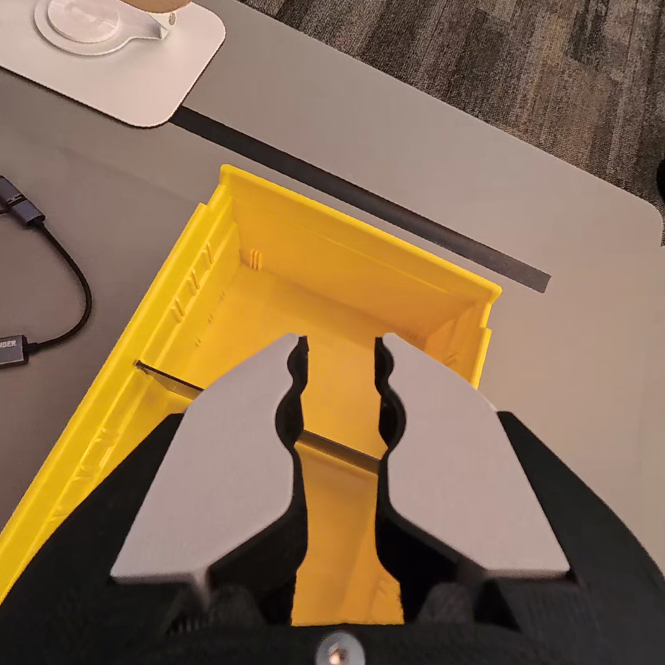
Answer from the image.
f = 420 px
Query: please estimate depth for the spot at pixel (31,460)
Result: 12.1 in
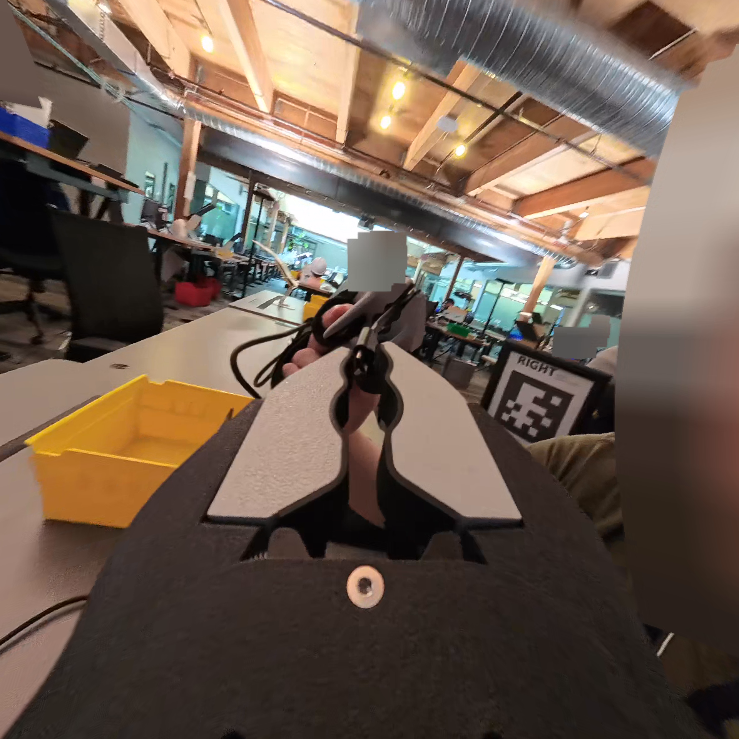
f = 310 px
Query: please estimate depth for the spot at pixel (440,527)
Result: 2.5 in
